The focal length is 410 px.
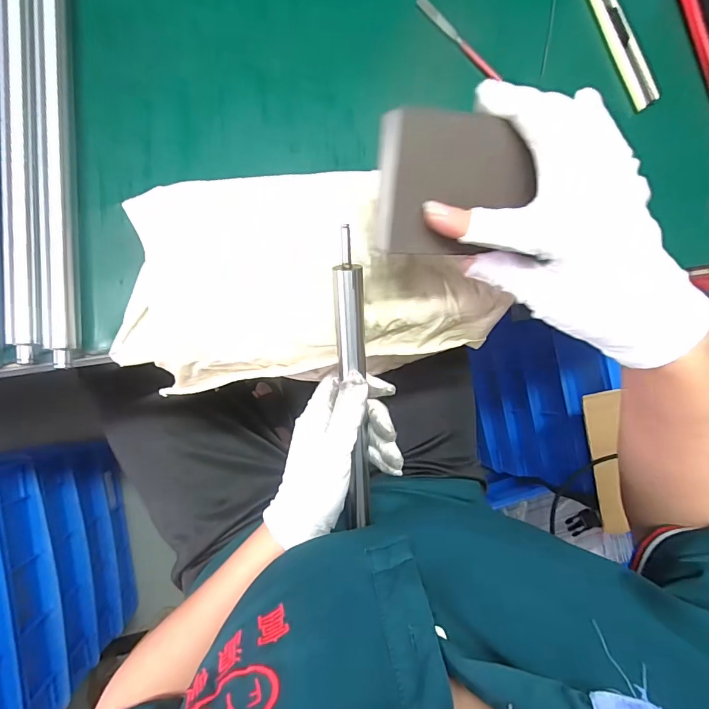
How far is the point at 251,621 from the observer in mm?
210

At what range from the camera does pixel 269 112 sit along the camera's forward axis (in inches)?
11.84

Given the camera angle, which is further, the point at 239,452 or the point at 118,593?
the point at 118,593

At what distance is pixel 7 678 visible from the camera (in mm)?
495

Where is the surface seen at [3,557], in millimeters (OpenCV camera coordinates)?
(-473, 276, 527)

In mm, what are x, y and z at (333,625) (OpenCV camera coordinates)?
(-10, 138, 197)

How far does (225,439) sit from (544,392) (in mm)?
558

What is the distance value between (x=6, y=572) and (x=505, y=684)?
0.67 m

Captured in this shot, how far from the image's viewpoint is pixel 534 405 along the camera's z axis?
29.97 inches

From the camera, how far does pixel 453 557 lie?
0.713 ft

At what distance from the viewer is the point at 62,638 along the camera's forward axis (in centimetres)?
60.1

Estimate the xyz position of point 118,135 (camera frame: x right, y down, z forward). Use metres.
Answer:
(-0.152, -0.139, 0.275)

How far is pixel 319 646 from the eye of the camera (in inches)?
7.45

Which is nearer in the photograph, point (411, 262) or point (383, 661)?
point (383, 661)

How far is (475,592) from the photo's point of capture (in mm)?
199

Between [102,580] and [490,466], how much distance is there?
2.848 feet

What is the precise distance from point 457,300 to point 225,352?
166 mm

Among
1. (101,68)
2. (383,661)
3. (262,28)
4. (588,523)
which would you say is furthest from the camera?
(588,523)

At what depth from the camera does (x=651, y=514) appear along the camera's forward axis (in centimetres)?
29.0

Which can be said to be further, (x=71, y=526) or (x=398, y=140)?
(x=71, y=526)

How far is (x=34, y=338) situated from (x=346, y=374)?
0.625ft

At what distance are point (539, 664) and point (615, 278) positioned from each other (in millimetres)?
191

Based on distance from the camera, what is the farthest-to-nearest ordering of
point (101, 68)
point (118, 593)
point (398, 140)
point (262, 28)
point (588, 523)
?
1. point (118, 593)
2. point (588, 523)
3. point (262, 28)
4. point (101, 68)
5. point (398, 140)
